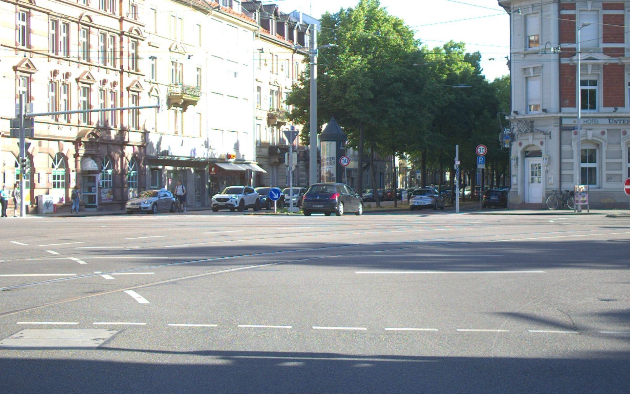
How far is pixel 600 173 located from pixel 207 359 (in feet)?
169

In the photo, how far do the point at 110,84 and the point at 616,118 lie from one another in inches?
1237

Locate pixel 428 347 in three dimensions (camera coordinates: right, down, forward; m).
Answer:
(1.01, 1.35, 9.89)

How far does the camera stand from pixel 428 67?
6894 cm

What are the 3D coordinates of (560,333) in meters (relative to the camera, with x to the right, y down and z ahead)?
(2.41, 1.36, 10.92)

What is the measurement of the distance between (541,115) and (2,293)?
4750 centimetres

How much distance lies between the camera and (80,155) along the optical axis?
66868 mm

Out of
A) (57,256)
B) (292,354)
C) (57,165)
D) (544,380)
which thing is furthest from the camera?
(57,165)

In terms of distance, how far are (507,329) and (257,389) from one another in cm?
402

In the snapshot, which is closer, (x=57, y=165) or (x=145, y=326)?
(x=145, y=326)

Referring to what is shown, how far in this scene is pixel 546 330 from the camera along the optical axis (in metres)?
11.1

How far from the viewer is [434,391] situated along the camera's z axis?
7.92 meters

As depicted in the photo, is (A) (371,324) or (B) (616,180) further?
(B) (616,180)

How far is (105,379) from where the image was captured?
8.13m

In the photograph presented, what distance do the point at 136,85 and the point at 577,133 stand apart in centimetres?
3010

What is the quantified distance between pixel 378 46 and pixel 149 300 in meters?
58.7

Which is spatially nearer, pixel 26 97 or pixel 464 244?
pixel 464 244

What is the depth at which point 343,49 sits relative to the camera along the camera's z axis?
2760 inches

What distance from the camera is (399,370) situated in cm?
865

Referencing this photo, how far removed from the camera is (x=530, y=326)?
37.4 feet

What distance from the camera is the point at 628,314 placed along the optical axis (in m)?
12.4

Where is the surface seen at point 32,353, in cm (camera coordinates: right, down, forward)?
(-228, 129, 914)

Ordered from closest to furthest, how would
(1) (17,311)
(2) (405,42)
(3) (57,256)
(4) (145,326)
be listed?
(4) (145,326), (1) (17,311), (3) (57,256), (2) (405,42)
